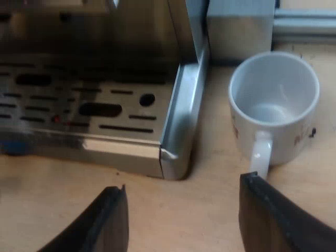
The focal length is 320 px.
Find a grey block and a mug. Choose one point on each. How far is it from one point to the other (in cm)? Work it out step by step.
Grey block: pixel (239, 29), depth: about 38.6 cm
Mug: pixel (276, 105), depth: about 38.1 cm
Difference in the image plane: about 10.1 cm
Depth difference = 38.6 - 38.1 = 0.5 cm
Straight-line distance = sqrt(difference in the image plane^2 + depth difference^2) = sqrt(10.1^2 + 0.5^2) = 10.1 cm
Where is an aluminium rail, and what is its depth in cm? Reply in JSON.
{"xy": [304, 26], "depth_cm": 40.3}
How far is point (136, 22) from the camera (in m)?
0.35
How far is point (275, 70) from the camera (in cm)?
33.4
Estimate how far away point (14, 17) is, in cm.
37.9
